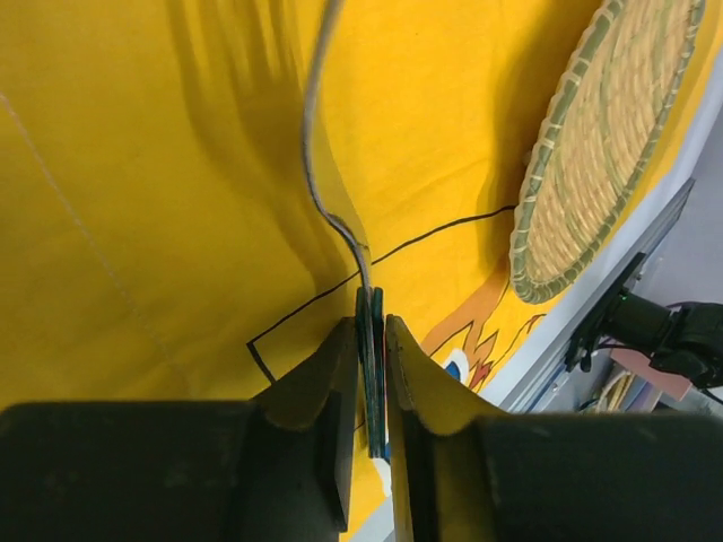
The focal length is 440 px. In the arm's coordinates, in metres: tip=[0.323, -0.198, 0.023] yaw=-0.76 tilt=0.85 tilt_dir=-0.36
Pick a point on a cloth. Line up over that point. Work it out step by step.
Cloth: at (174, 268)
Where the gripper would land: (370, 328)
Gap right in the image ≈ -0.055 m
Gap up in the image ≈ 0.048 m
Image right, in the arm's axes = (cos(yaw), sin(yaw)) = (cos(-0.76), sin(-0.76)) = (0.725, -0.689)
Image up, in the arm's axes = (-sin(yaw), cos(yaw)) = (0.689, 0.725)
Move = gap right × image right + gap up × image up = -0.055 × (0.725, -0.689) + 0.048 × (0.689, 0.725) = (-0.007, 0.073) m
Target = tip + move = (0.323, -0.198) + (-0.007, 0.073) = (0.316, -0.125) m
Distance to move = √((-0.007)² + 0.073²) = 0.073 m
Lined up before moving (within 0.02 m)? 0.073 ≥ 0.02, so no
